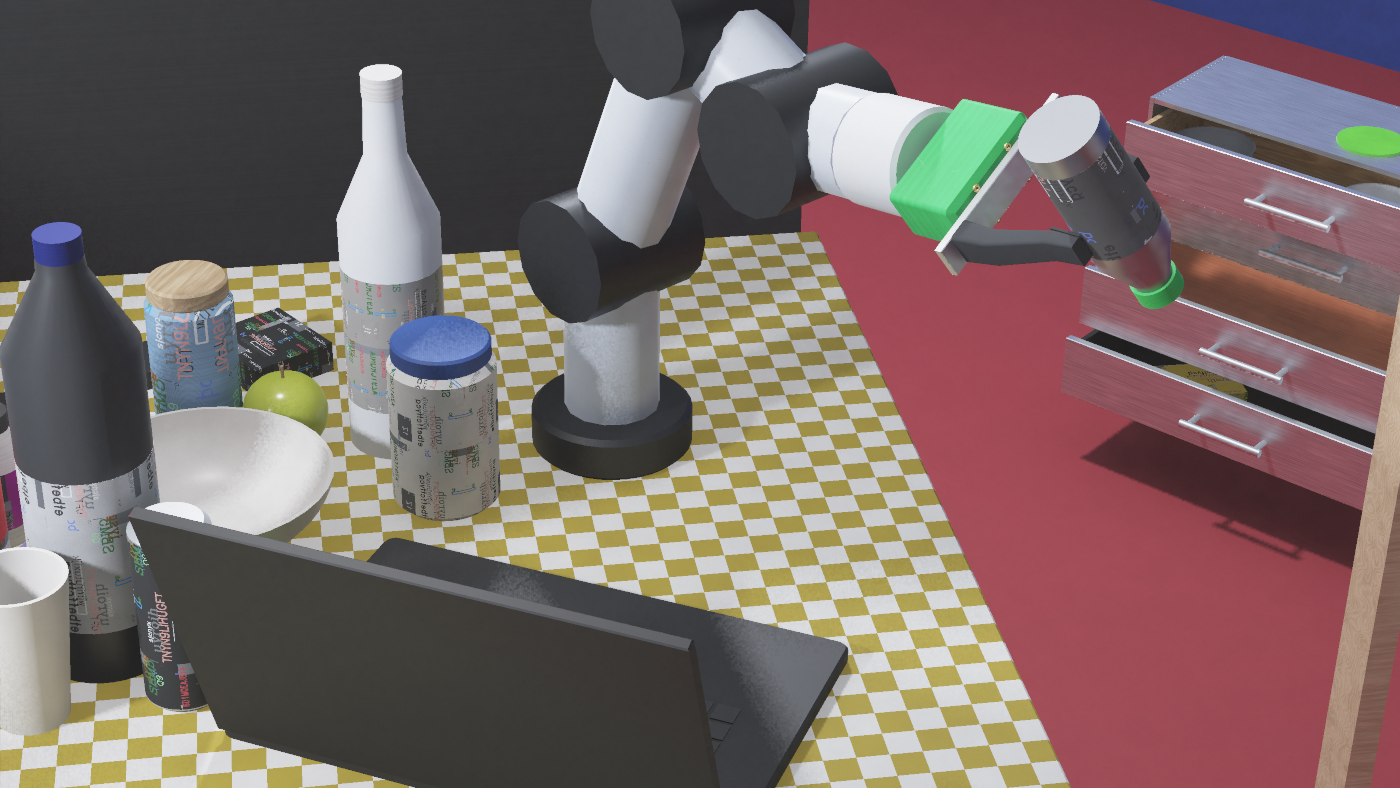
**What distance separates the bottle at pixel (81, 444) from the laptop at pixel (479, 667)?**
0.32 metres.

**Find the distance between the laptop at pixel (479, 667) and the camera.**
1.45 metres.

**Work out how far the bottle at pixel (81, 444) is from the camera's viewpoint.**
1.58 metres.

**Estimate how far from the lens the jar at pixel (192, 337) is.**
1.86 metres.

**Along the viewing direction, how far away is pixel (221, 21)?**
2.20 metres.

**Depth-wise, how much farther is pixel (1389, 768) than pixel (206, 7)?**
0.82 metres.

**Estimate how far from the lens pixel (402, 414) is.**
1.81 metres.

